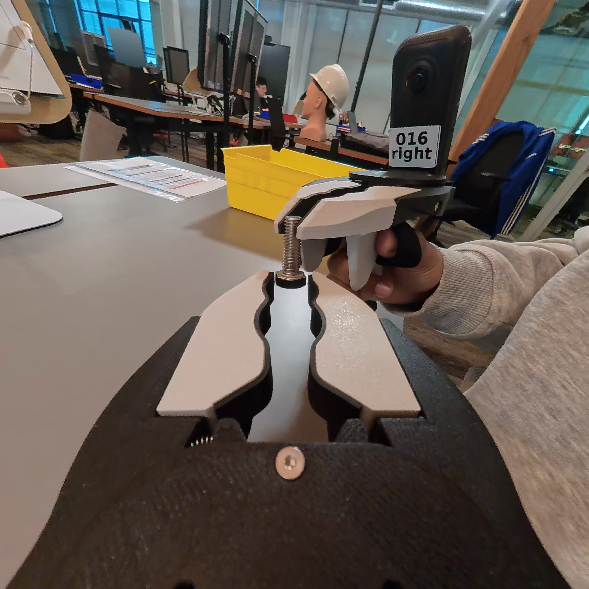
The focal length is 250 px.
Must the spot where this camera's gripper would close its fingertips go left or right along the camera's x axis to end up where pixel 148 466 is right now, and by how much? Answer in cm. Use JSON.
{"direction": "left", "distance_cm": 3.0}

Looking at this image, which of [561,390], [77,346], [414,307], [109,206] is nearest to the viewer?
[561,390]

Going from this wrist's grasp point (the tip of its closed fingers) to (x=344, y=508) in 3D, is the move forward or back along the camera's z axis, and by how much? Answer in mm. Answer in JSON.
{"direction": "back", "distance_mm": 100}

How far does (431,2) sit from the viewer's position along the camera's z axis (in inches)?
166.33

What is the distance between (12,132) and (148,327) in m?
4.635

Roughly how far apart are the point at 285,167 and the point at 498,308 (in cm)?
35.8

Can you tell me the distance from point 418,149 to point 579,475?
9.15 inches

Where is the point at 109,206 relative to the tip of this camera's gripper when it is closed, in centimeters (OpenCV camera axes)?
(-31.0, -13.9, 27.1)

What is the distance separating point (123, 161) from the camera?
63.8 centimetres

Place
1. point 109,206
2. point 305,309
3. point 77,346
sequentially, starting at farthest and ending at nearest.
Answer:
point 109,206
point 305,309
point 77,346

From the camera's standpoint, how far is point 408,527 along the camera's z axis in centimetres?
4.2

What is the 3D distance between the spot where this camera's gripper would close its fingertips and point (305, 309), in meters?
0.148

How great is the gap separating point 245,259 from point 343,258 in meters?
0.190

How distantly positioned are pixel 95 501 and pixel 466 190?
8.628 feet

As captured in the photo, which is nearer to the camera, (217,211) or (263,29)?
(217,211)

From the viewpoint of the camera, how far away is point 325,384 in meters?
0.070

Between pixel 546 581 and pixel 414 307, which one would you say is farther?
pixel 414 307

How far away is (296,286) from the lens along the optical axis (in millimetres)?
132

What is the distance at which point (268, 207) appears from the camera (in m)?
0.475

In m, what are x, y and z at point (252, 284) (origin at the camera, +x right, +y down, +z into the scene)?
(-0.019, -0.005, 0.115)

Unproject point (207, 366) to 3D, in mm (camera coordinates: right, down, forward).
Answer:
(-26, 22, 75)

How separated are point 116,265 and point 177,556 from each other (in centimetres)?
32.7

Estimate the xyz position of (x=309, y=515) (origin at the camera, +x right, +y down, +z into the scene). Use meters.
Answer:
(0.003, 0.039, 0.043)

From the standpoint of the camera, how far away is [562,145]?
12.965 ft

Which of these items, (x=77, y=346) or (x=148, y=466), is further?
(x=77, y=346)

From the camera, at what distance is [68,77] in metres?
3.386

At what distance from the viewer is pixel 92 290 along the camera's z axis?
253 millimetres
